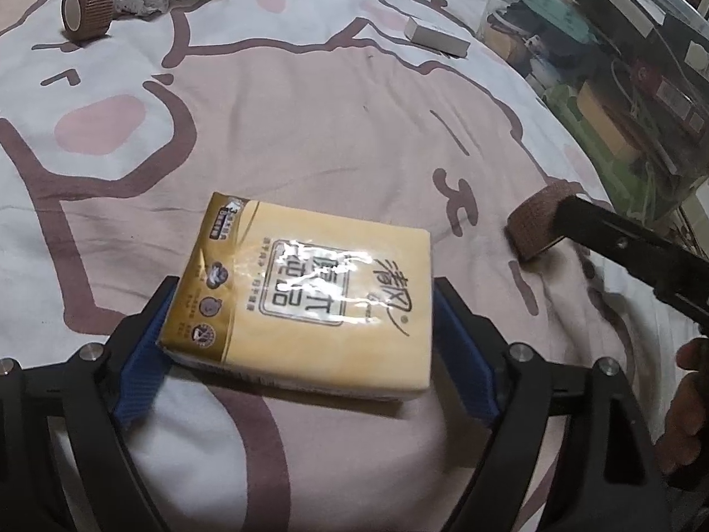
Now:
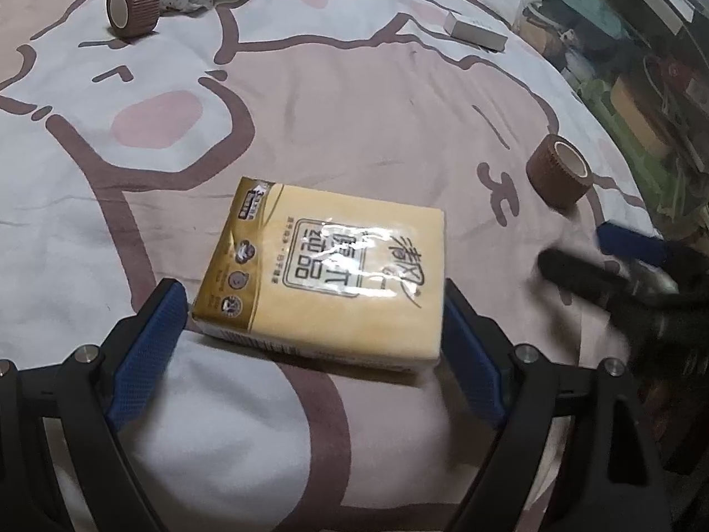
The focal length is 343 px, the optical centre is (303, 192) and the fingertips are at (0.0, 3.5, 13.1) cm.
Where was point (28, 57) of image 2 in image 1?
out of view
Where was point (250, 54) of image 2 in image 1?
[199, 57]
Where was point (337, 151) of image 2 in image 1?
[283, 159]
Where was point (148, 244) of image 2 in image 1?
[85, 256]
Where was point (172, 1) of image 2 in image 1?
[127, 4]
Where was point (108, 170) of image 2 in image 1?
[47, 178]
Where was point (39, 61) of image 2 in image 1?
out of view
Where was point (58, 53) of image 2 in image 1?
[12, 55]
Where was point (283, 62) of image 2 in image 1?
[233, 66]
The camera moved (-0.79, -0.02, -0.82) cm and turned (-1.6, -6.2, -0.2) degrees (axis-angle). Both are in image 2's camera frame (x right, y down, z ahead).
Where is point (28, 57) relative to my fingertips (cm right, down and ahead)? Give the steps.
Same point in image 1: out of view, so can't triangulate
Depth ≈ 18.5 cm
Right of the camera ≈ -21.2 cm
Down from the camera ≈ -10.4 cm
From the fingertips = (right, down, depth) − fingertips = (-21.2, -10.4, 18.5) − (0.0, 3.5, 13.1) = (-21.2, -13.9, 5.4) cm
Between the fingers? no
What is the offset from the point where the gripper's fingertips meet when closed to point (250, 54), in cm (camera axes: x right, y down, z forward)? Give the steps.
Same point in image 1: (199, 57)
Lens distortion: too large to triangulate
Depth ≈ 20.3 cm
Right of the camera ≈ -3.4 cm
Down from the camera ≈ -8.7 cm
From the fingertips = (right, down, depth) − fingertips = (-3.4, -8.7, 20.3) − (0.0, 3.5, 13.1) = (-3.4, -12.2, 7.2) cm
Between the fingers? no
